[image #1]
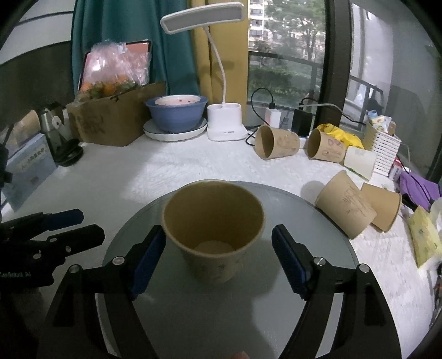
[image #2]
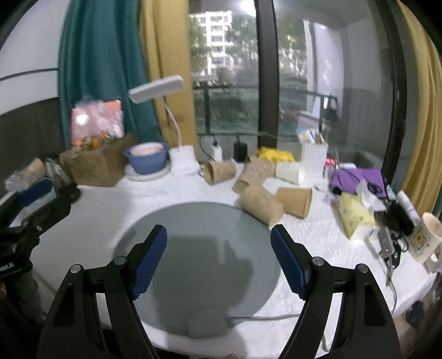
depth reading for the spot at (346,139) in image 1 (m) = 0.340
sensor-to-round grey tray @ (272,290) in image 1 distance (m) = 0.142
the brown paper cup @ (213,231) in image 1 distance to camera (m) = 0.178
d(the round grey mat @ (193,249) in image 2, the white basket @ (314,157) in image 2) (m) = 0.463
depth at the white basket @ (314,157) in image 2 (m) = 0.502
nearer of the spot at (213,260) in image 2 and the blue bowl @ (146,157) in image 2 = spot at (213,260) in image 2
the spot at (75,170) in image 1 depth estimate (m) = 0.294
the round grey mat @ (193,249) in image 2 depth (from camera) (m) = 0.298
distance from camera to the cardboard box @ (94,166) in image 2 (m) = 0.457
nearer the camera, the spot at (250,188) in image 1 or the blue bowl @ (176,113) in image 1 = spot at (250,188) in image 1
